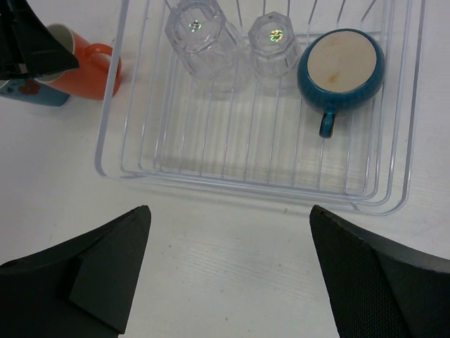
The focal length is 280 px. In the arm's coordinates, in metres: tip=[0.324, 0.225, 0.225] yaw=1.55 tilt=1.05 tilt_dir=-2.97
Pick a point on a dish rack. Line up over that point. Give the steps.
Dish rack: pixel (246, 139)
Where the gripper would land: (282, 210)
Offset right in the picture ≈ -0.046 m
Offset up in the picture ≈ 0.095 m
Picture right, in the arm's axes = (cos(yaw), sin(yaw)) = (cos(1.55), sin(1.55)) = (0.021, 1.000)
Picture up, in the arm's axes = (-sin(yaw), cos(yaw)) = (-1.000, 0.021)
Move = offset right × picture right + offset up × picture up = -0.046 × (0.021, 1.000) + 0.095 × (-1.000, 0.021) = (-0.096, -0.044) m
New position = tip + move = (0.324, 0.225) + (-0.096, -0.044) = (0.228, 0.181) m
Length of the move = √((-0.096)² + (-0.044)²) = 0.106 m
Lined up before moving (within 0.02 m)? 0.106 ≥ 0.02, so no
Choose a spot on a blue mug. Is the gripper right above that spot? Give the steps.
Blue mug: pixel (342, 66)
Where the gripper would land: (282, 210)
Offset right in the picture ≈ 0.072 m
Offset up in the picture ≈ 0.136 m
Picture right, in the arm's axes = (cos(yaw), sin(yaw)) = (cos(1.55), sin(1.55)) = (0.021, 1.000)
Picture up, in the arm's axes = (-sin(yaw), cos(yaw)) = (-1.000, 0.021)
Move = offset right × picture right + offset up × picture up = 0.072 × (0.021, 1.000) + 0.136 × (-1.000, 0.021) = (-0.134, 0.075) m
New position = tip + move = (0.324, 0.225) + (-0.134, 0.075) = (0.190, 0.300) m
Length of the move = √((-0.134)² + 0.075²) = 0.154 m
Lined up (within 0.02 m)? 0.154 ≥ 0.02, so no
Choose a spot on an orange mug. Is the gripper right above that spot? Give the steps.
Orange mug: pixel (85, 81)
Where the gripper would land: (282, 210)
Offset right in the picture ≈ -0.259 m
Offset up in the picture ≈ 0.179 m
Picture right, in the arm's axes = (cos(yaw), sin(yaw)) = (cos(1.55), sin(1.55)) = (0.021, 1.000)
Picture up, in the arm's axes = (-sin(yaw), cos(yaw)) = (-1.000, 0.021)
Move = offset right × picture right + offset up × picture up = -0.259 × (0.021, 1.000) + 0.179 × (-1.000, 0.021) = (-0.184, -0.255) m
New position = tip + move = (0.324, 0.225) + (-0.184, -0.255) = (0.140, -0.030) m
Length of the move = √((-0.184)² + (-0.255)²) = 0.314 m
Lined up (within 0.02 m)? 0.314 ≥ 0.02, so no
